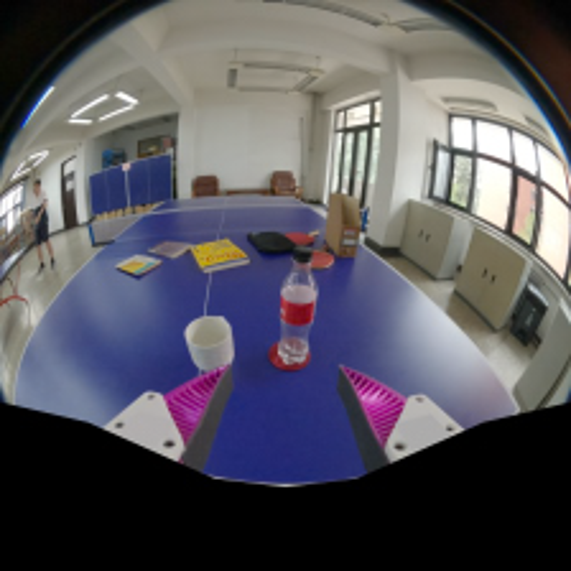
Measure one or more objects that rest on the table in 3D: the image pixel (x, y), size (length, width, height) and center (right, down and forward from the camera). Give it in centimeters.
1. white cup: [197, 337]; [9.5, 9.4, 8.9]; [-14.9, 12.4, 41.3] cm

